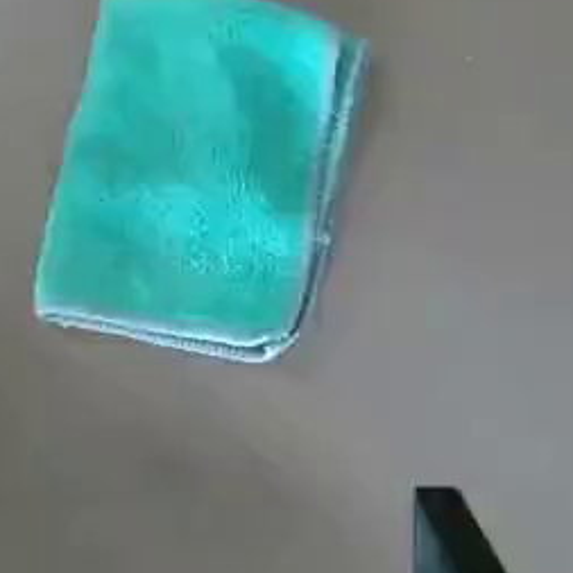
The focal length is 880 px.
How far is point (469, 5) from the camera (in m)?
0.37
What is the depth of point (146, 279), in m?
0.35
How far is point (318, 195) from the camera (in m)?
0.35
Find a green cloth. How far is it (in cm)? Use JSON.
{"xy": [186, 238], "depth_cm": 35.5}
